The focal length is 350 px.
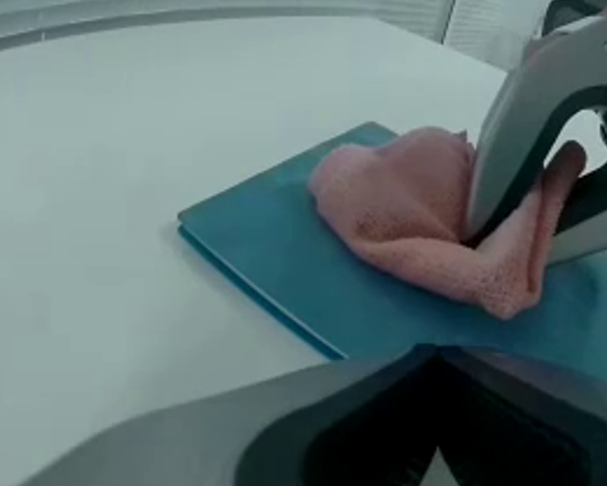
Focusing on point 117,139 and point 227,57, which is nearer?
point 117,139

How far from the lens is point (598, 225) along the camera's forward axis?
0.352ft

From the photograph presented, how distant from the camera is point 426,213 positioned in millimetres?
136

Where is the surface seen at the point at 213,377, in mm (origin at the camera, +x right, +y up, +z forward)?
(-29, -42, 116)

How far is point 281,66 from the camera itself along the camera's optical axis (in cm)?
32.1

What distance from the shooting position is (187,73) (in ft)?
0.928

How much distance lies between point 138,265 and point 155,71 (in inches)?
8.16

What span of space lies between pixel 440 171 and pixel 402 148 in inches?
0.79

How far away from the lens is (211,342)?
124 millimetres

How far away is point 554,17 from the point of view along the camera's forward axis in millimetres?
887

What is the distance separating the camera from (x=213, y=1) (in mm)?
414

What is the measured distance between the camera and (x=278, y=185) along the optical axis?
179 millimetres

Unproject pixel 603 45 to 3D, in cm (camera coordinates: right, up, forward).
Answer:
(10.4, 7.0, 8.2)

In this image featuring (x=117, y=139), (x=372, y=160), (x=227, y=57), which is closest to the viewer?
(x=372, y=160)

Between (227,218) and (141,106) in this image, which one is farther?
(141,106)

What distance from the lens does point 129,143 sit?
20.1 cm

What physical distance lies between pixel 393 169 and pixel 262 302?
7.5 cm

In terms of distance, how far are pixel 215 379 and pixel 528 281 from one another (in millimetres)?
108

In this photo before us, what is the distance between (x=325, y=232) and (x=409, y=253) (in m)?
0.045

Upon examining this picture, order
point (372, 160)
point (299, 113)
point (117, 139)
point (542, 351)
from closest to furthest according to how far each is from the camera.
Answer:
point (542, 351), point (372, 160), point (117, 139), point (299, 113)

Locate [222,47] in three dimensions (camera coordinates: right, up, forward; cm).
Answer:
(-9.3, 19.4, 34.3)

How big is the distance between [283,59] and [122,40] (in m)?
0.167

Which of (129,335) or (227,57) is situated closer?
(129,335)
